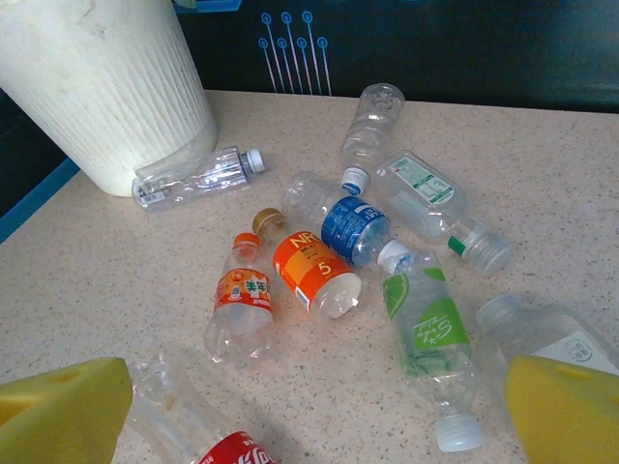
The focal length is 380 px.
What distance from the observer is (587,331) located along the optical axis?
0.281 metres

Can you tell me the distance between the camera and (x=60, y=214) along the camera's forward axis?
588 millimetres

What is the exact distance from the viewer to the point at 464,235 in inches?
14.53

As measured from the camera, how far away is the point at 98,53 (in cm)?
41.3

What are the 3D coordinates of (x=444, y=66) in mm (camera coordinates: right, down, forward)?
(196, -249, 551)

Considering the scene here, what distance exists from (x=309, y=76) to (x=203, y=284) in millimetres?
412

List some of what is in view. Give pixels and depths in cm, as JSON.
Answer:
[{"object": "orange-labelled bottle", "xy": [314, 275], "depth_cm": 34.8}, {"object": "red-labelled bottle", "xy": [208, 435], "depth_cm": 32.8}, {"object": "blue-labelled bottle", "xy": [353, 229], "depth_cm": 37.7}, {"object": "green-labelled bottle", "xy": [426, 338], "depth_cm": 29.5}, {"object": "white-capped bottle", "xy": [198, 176], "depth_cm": 51.9}, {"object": "small orange-capped bottle", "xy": [244, 300], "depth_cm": 35.4}]

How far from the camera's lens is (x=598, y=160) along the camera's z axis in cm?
44.7

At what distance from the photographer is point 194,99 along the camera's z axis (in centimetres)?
55.2

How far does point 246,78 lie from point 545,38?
0.483 m

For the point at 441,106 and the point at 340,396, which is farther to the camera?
the point at 441,106

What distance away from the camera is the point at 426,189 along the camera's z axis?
39.2 cm

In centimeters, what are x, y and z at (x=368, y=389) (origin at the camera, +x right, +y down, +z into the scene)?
(5.1, 13.6, 33.5)

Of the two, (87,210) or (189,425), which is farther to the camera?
(87,210)

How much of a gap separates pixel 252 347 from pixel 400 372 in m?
0.134

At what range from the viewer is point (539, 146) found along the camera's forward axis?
1.578 feet

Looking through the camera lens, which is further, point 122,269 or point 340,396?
point 122,269

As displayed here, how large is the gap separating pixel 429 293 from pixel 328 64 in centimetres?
45.6
